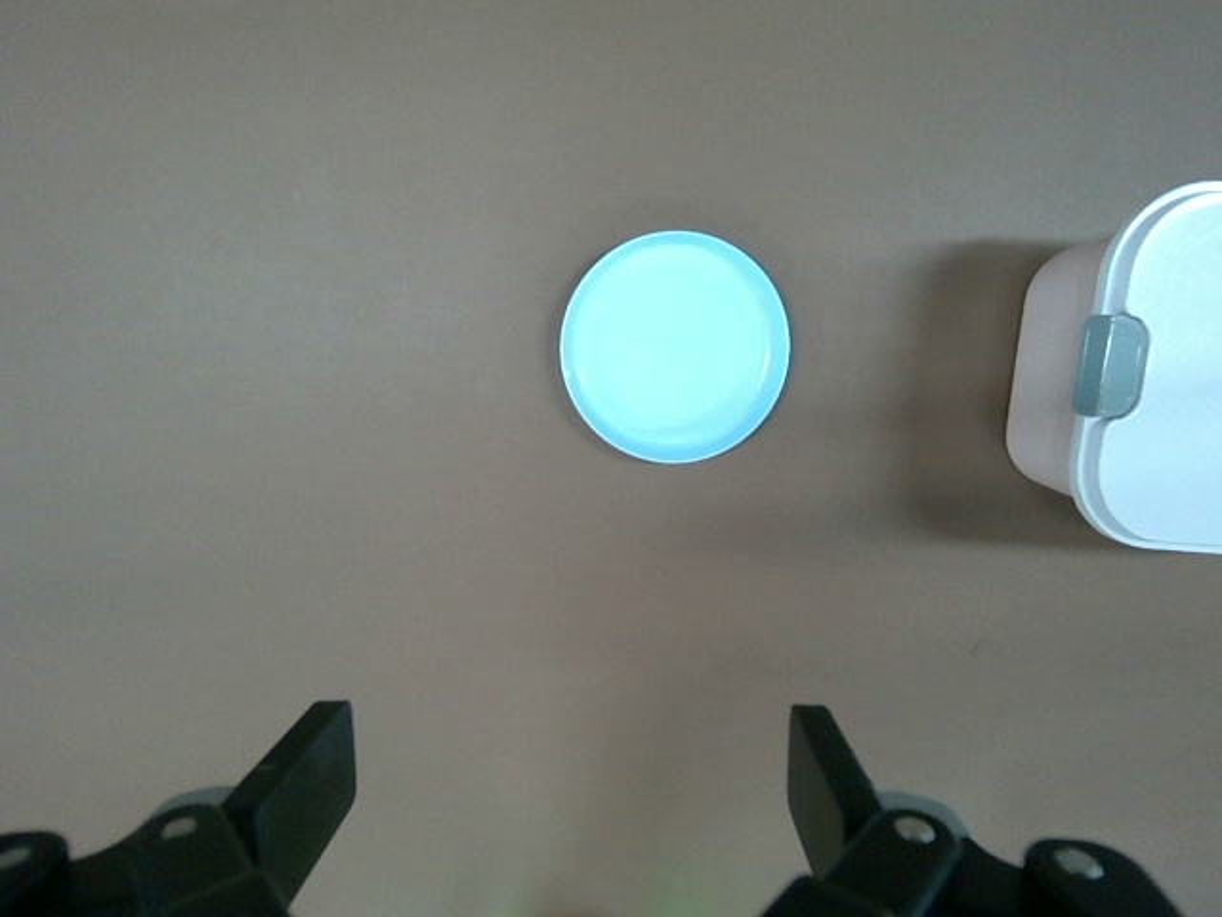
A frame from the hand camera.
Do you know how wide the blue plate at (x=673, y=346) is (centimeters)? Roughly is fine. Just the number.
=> 19
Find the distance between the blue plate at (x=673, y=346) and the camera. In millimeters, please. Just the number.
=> 611
